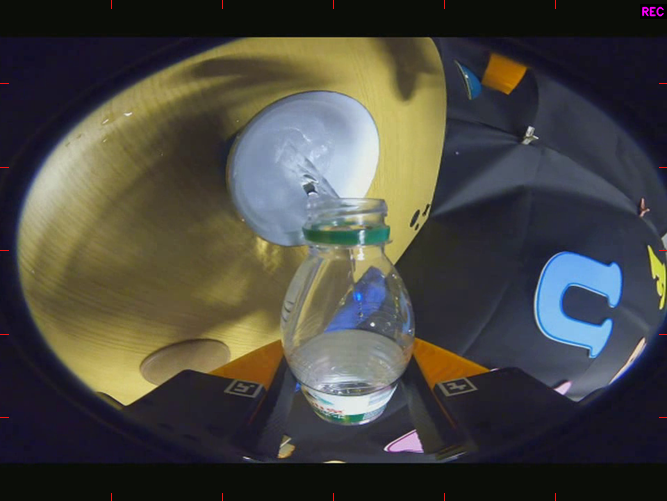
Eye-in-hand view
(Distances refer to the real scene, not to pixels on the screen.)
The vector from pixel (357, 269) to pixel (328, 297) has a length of 0.7 inches.
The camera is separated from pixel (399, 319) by 3.6 inches.
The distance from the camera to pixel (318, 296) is 3.5 inches.
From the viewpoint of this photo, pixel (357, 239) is 3.3 inches away.
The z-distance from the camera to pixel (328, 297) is 3.5 inches.
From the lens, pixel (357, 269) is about 3.5 inches away.
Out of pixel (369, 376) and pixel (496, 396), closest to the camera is pixel (496, 396).
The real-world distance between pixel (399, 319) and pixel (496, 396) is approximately 2.3 inches.
